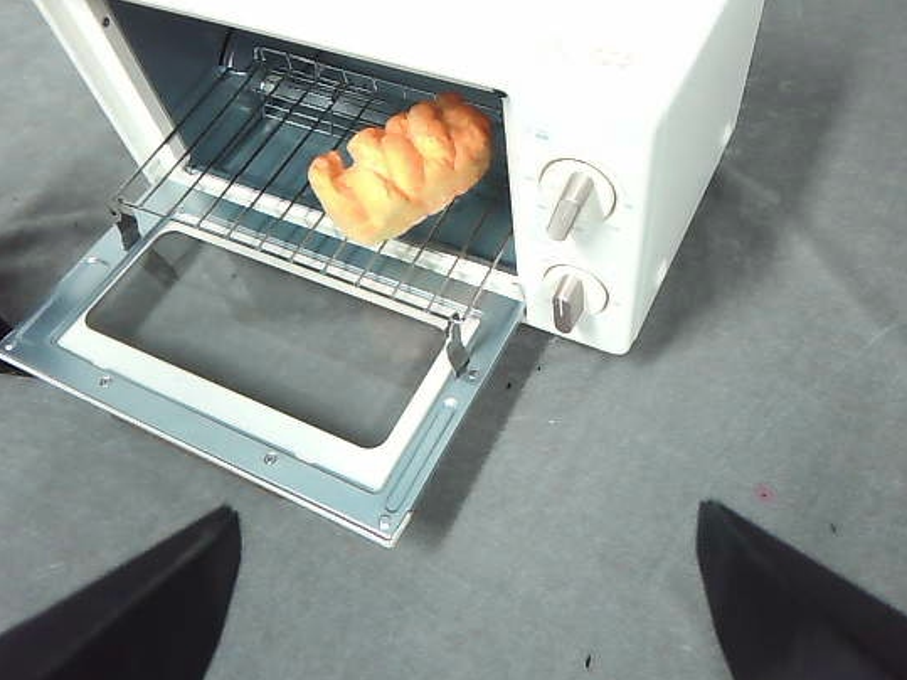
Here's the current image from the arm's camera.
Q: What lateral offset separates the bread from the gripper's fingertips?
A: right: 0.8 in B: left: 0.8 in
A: B
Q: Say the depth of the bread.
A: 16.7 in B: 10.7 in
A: A
